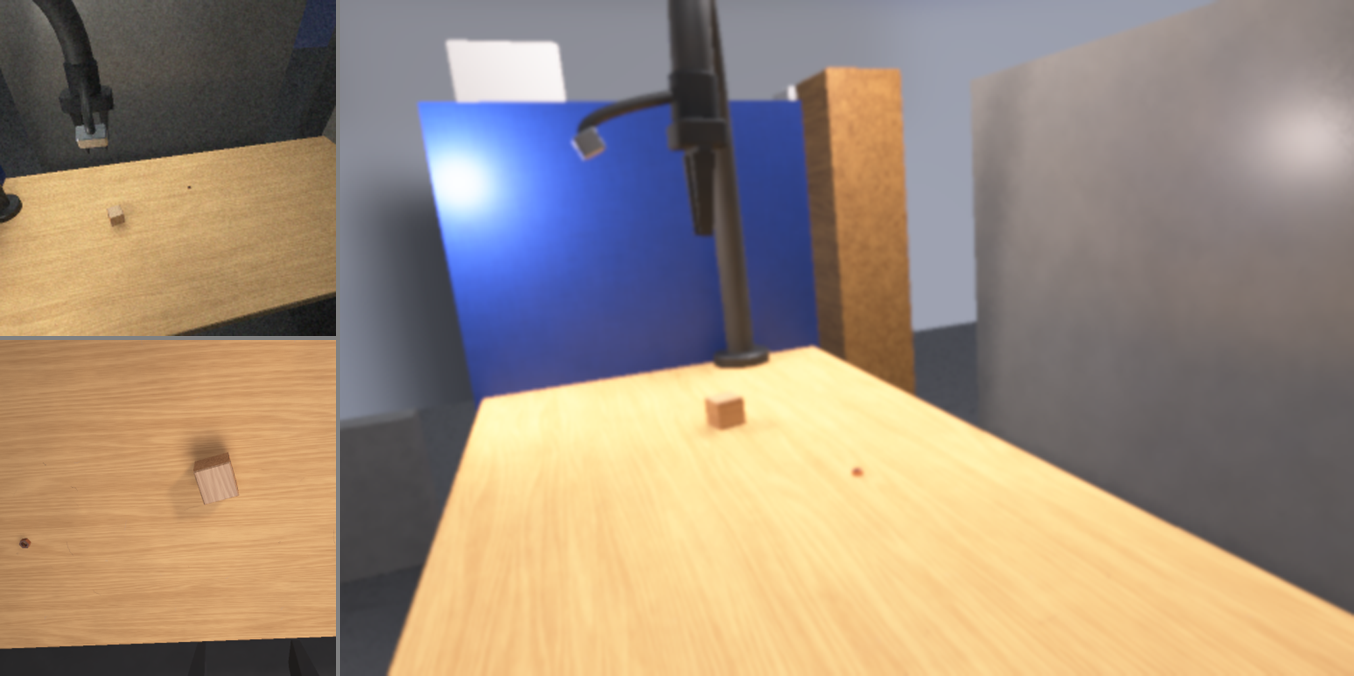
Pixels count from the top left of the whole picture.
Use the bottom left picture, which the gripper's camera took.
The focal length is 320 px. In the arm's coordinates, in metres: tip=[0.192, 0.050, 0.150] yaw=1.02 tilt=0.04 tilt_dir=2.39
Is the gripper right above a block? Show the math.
Block: at (215, 478)
Spot straight below the gripper: (227, 483)
Gap right in the picture ≈ -0.011 m
Gap up in the picture ≈ 0.005 m
Picture right, in the arm's axes = (cos(yaw), sin(yaw)) = (cos(1.02), sin(1.02)) = (0.523, 0.852)
Picture up, in the arm's axes = (-sin(yaw), cos(yaw)) = (-0.852, 0.523)
Move = gap right · picture right + gap up · picture up = -0.011 · (0.523, 0.852) + 0.005 · (-0.852, 0.523) = (-0.010, -0.007) m
Goal = tip + move = (0.192, 0.050) + (-0.010, -0.007) = (0.182, 0.043) m
Length of the move = √((-0.010)² + (-0.007)²) = 0.012 m
Lined up (within 0.02 m)? 0.012 < 0.02, so yes
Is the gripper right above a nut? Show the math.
Nut: at (24, 545)
Spot straight below the gripper: (227, 483)
Gap right in the picture ≈ -0.224 m
Gap up in the picture ≈ -0.079 m
Picture right, in the arm's axes = (cos(yaw), sin(yaw)) = (cos(1.02), sin(1.02)) = (0.523, 0.852)
Picture up, in the arm's axes = (-sin(yaw), cos(yaw)) = (-0.852, 0.523)
Move = gap right · picture right + gap up · picture up = -0.224 · (0.523, 0.852) + (-0.079) · (-0.852, 0.523) = (-0.050, -0.232) m
Goal = tip + move = (0.192, 0.050) + (-0.050, -0.232) = (0.142, -0.182) m
Length of the move = √((-0.050)² + (-0.232)²) = 0.237 m
Lined up (within 0.02 m)? 0.237 ≥ 0.02, so no
